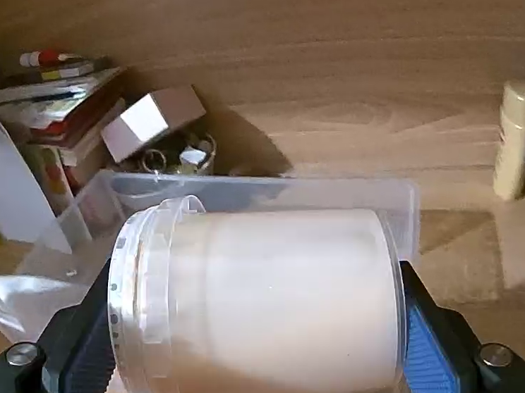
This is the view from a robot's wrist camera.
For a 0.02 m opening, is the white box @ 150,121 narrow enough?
No
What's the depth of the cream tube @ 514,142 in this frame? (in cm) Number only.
30.1
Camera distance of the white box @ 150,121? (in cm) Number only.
36.1
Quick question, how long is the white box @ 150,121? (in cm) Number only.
9.7
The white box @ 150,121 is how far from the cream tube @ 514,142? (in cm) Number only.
29.8
